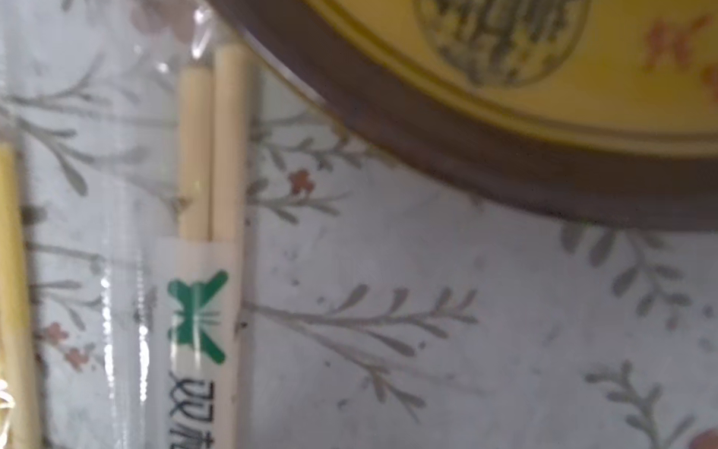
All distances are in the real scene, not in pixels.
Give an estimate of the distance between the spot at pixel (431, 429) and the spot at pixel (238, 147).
0.057 meters
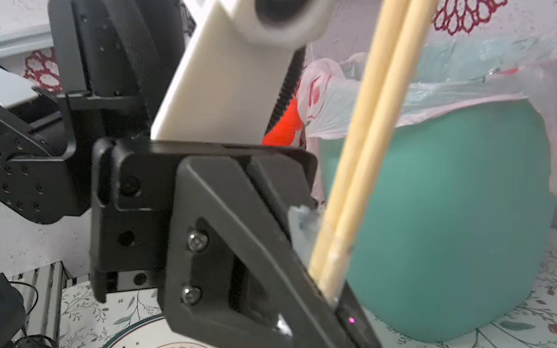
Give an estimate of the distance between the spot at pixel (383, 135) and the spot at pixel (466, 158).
0.303 meters
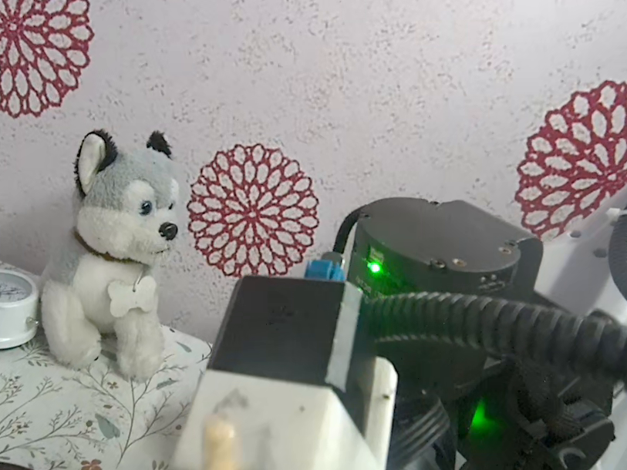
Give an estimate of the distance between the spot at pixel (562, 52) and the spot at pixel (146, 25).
0.477 meters
